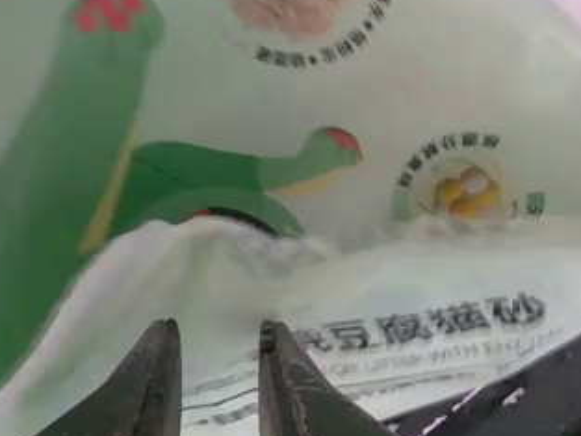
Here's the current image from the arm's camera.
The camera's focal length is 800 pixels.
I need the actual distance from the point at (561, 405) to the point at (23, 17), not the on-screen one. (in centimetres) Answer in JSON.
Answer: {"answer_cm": 21.5}
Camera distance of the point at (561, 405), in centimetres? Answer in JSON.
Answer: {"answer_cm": 27.6}
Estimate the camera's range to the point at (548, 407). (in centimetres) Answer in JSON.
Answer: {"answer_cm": 27.7}
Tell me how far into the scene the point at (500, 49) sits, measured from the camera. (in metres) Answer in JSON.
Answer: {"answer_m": 0.200}
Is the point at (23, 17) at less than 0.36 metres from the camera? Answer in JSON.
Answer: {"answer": true}
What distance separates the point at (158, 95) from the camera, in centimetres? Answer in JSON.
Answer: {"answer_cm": 22.1}
